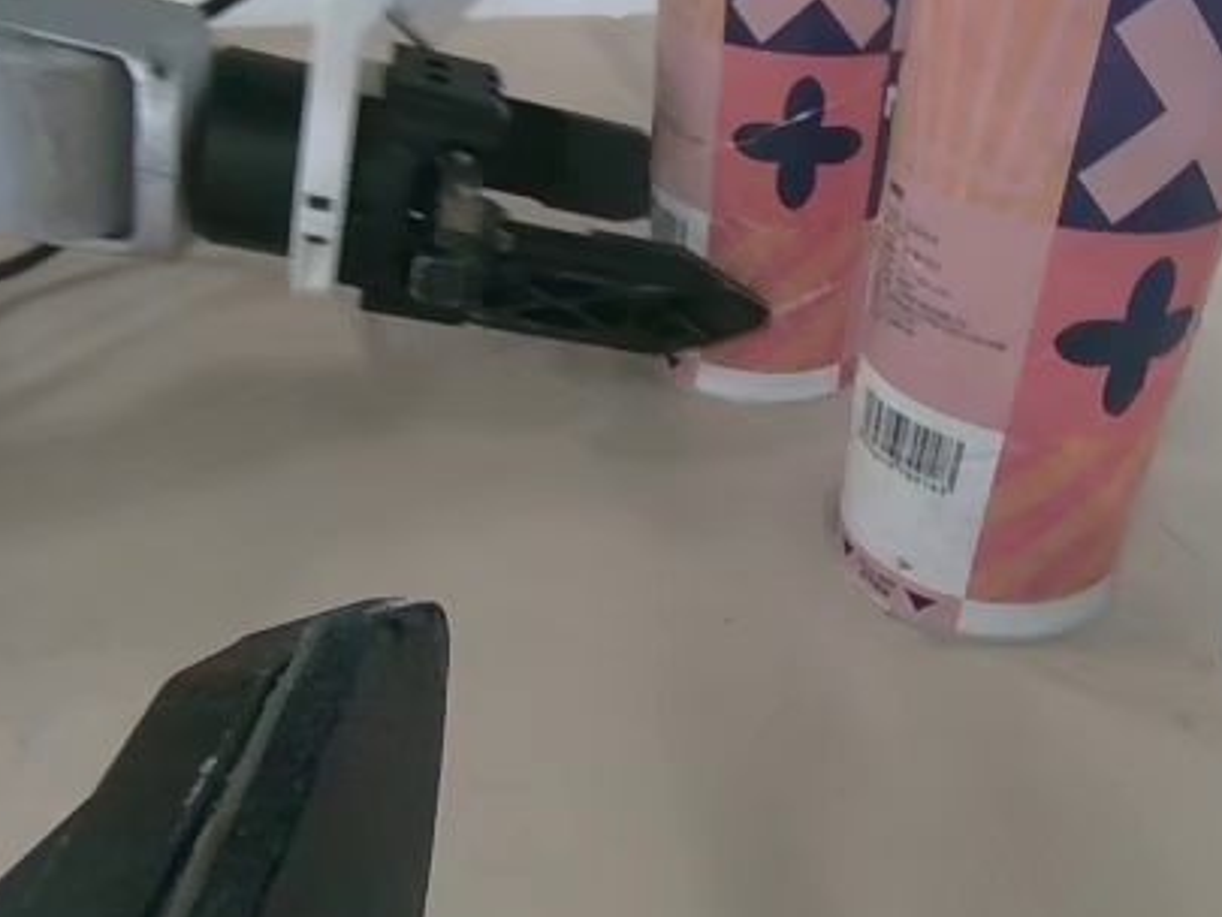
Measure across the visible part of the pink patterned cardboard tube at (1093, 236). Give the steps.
True size ≈ 6.1 cm
Opposite edges: (883, 205), (1220, 255)
Size in pixels = √((1220 - 883)² + (255 - 205)²) = 341 px
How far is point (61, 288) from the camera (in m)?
0.338
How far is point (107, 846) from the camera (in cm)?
6.1
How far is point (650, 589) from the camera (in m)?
0.254
